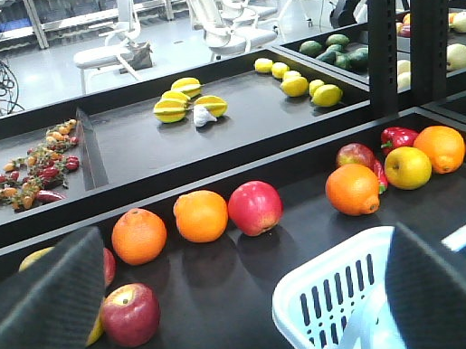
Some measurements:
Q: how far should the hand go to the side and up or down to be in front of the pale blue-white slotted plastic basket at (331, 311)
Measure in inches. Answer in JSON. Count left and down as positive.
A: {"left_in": -4.0, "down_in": 11.9}
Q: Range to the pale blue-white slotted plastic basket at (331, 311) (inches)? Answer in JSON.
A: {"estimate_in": 20.5}
